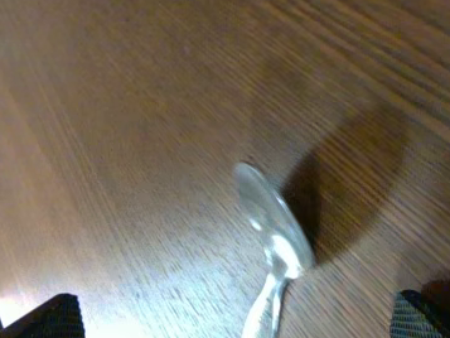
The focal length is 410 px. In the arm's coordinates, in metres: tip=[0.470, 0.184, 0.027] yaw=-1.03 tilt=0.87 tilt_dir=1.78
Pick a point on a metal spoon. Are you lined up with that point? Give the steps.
Metal spoon: pixel (288, 251)
Where the gripper would land if lowered straight down: (323, 272)
Offset right in the picture ≈ -0.010 m
Offset up in the picture ≈ 0.004 m
Picture right, in the arm's axes = (cos(yaw), sin(yaw)) = (cos(-1.03), sin(-1.03)) = (0.515, -0.857)
Picture up, in the arm's axes = (-sin(yaw), cos(yaw)) = (0.857, 0.515)
Move = offset right × picture right + offset up × picture up = -0.010 × (0.515, -0.857) + 0.004 × (0.857, 0.515) = (-0.002, 0.011) m
New position = tip + move = (0.470, 0.184) + (-0.002, 0.011) = (0.468, 0.195) m
Length of the move = √((-0.002)² + 0.011²) = 0.011 m
Lined up (within 0.02 m)? 0.011 < 0.02, so yes
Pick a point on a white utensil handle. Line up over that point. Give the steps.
White utensil handle: pixel (260, 331)
Where the gripper would land if lowered straight down: (323, 272)
Offset right in the picture ≈ -0.024 m
Offset up in the picture ≈ -0.031 m
Picture right, in the arm's axes = (cos(yaw), sin(yaw)) = (cos(-1.03), sin(-1.03)) = (0.515, -0.857)
Picture up, in the arm's axes = (-sin(yaw), cos(yaw)) = (0.857, 0.515)
Move = offset right × picture right + offset up × picture up = -0.024 × (0.515, -0.857) + (-0.031) × (0.857, 0.515) = (-0.039, 0.005) m
New position = tip + move = (0.470, 0.184) + (-0.039, 0.005) = (0.431, 0.189) m
Length of the move = √((-0.039)² + 0.005²) = 0.039 m
Already lined up (within 0.02 m)? 0.039 ≥ 0.02, so no
